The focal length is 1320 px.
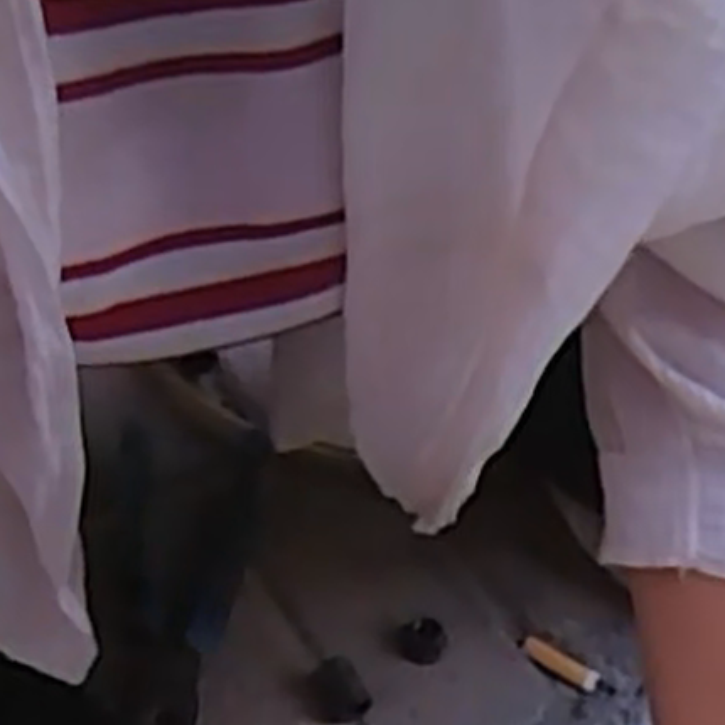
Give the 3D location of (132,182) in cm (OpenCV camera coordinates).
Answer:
(-5.0, -3.9, 28.2)

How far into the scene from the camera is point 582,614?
657mm

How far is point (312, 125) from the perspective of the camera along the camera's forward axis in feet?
0.92

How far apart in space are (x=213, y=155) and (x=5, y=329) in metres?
0.06

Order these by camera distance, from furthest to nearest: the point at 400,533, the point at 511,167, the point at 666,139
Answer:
1. the point at 400,533
2. the point at 511,167
3. the point at 666,139

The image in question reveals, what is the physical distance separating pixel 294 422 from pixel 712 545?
0.798ft

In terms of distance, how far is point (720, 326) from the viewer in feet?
1.17

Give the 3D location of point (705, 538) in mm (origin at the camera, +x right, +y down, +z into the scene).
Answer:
(88, 46, 354)

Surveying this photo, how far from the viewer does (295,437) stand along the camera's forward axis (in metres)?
0.57

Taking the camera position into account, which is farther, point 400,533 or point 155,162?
point 400,533

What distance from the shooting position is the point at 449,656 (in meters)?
0.63

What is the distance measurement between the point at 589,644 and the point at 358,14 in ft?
1.49

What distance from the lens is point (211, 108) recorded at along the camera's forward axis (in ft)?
0.90

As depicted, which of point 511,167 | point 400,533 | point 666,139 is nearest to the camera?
point 666,139

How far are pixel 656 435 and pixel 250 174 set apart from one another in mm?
146

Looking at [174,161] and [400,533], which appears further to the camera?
[400,533]

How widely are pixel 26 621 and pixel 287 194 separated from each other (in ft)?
0.54

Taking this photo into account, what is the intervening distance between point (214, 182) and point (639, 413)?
14.9 cm

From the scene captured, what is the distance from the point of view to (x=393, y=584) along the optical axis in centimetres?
65.6

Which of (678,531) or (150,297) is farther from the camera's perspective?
(678,531)

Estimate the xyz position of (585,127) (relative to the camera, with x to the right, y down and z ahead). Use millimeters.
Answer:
(38, -41, 240)

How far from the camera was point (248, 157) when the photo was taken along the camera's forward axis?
0.28 meters

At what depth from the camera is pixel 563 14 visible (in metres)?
0.23
